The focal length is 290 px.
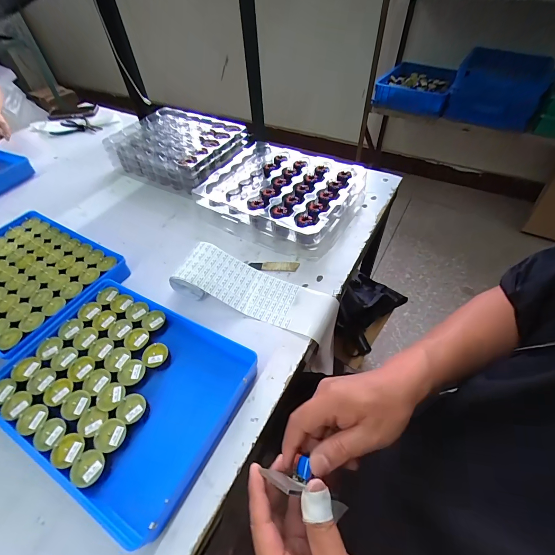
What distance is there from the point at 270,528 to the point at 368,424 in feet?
0.391

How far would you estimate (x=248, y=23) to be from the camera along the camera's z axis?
60.8 cm

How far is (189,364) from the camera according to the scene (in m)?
0.436

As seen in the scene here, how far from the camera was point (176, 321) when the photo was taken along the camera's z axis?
0.465m

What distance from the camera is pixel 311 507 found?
23.9 cm

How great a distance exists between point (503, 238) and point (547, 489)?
201.0 centimetres

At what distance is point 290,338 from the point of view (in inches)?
17.94

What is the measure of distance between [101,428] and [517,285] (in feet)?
1.758

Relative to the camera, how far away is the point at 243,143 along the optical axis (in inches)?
31.77

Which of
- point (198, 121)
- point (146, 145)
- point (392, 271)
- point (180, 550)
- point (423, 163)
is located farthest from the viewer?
point (423, 163)

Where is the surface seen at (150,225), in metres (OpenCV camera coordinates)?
(-0.288, -0.117, 0.666)

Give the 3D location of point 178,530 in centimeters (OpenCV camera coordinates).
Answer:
(-10.6, 27.3, 31.8)

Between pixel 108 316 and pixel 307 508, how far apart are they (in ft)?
1.288

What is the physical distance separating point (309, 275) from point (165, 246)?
315 mm

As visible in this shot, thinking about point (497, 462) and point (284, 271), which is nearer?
point (497, 462)

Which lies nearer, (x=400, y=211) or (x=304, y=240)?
(x=304, y=240)

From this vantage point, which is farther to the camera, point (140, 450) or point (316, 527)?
point (140, 450)

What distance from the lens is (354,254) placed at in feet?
1.850

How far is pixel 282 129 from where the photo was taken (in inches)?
88.82

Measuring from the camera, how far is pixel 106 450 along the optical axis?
344 mm

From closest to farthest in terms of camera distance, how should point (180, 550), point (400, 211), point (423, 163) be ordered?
point (180, 550) → point (400, 211) → point (423, 163)

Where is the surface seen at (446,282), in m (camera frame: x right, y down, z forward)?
(0.809, 0.022, 1.412)

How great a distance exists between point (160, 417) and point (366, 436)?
0.272m
